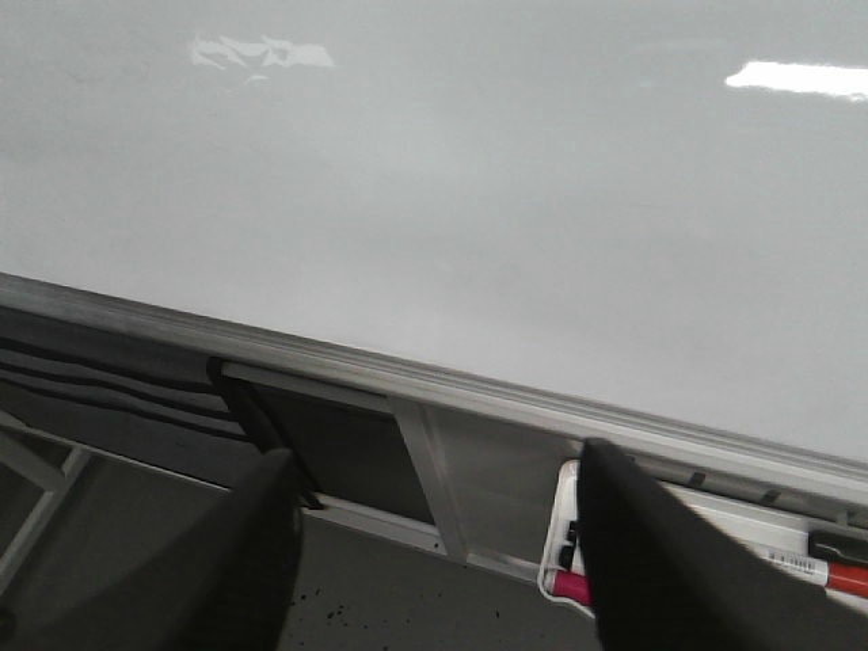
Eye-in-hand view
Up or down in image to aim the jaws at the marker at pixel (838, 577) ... down
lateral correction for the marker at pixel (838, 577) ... right
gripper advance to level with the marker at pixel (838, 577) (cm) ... 19.7
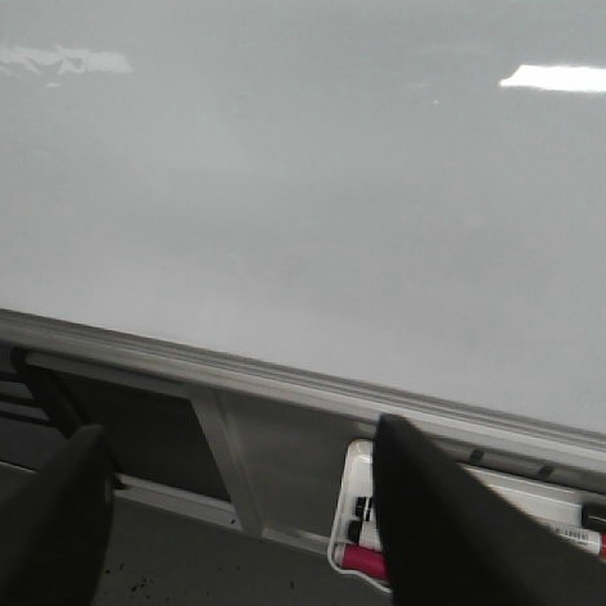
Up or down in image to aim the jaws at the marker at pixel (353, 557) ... down
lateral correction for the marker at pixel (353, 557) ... right
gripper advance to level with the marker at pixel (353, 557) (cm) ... 20.9
